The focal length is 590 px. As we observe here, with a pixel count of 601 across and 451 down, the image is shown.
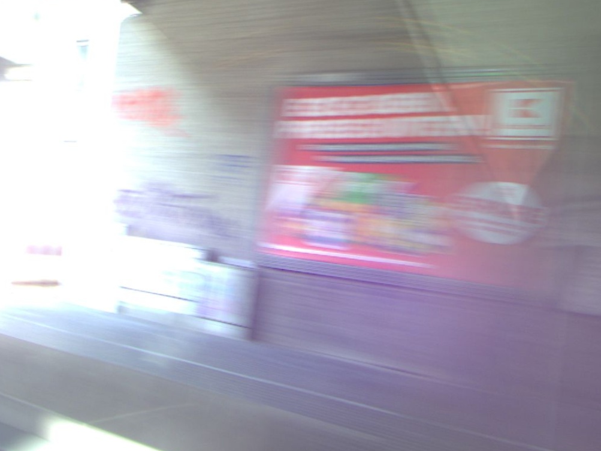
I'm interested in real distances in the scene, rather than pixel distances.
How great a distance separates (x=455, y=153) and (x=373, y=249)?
1.61m

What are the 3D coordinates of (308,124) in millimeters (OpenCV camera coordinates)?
(99, -1454, 9109)

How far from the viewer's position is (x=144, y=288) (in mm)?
9485

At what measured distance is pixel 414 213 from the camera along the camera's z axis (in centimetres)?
843

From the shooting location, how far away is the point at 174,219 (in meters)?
9.95

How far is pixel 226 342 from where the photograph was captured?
8.39 meters

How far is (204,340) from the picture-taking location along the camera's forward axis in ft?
26.9

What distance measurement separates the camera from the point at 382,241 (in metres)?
8.54

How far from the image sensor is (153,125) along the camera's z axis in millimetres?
10290

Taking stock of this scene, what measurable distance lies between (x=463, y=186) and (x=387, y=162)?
104 centimetres

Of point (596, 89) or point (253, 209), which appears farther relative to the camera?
point (253, 209)

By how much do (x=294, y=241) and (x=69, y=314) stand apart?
368 centimetres

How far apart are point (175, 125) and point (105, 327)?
3.70 meters

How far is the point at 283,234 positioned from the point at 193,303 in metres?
1.77

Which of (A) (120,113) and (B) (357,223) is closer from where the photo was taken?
(B) (357,223)

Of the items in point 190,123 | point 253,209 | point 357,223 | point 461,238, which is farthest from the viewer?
point 190,123

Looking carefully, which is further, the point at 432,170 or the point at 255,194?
the point at 255,194

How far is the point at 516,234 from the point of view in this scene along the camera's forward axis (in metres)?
2.07

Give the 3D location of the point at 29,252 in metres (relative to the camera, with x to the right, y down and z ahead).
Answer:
(-5.02, 0.48, 10.37)

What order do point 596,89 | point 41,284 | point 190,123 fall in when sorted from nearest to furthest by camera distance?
1. point 596,89
2. point 190,123
3. point 41,284

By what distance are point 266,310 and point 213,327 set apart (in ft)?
2.84

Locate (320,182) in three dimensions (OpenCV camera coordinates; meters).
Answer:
(0.27, -0.61, 8.93)

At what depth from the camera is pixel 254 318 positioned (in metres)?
9.08
